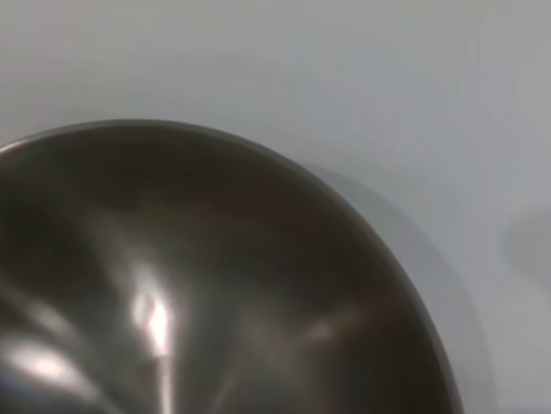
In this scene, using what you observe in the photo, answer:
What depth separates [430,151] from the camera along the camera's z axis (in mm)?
289

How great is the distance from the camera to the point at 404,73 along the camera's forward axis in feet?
0.991

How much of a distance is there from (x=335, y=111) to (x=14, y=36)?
0.201 metres

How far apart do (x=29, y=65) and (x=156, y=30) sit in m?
0.078

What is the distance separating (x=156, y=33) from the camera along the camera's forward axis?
0.336 m

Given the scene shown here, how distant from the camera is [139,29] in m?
0.338

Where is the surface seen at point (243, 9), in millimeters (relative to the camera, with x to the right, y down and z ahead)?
(-18, -114, 328)

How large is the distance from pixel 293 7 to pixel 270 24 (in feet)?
0.052

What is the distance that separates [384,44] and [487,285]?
0.137 metres

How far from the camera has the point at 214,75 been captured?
31.9 centimetres

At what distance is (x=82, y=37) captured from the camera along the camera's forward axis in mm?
341

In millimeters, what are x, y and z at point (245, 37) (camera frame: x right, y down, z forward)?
(-17, -96, 323)

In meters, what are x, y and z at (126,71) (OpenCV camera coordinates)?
(-0.086, -0.078, 0.331)

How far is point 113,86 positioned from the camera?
1.076 ft

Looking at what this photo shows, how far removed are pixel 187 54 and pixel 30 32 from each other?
0.329 ft

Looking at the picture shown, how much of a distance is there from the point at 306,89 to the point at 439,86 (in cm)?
7.0

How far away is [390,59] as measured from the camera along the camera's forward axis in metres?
0.305

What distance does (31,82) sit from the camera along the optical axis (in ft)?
1.096
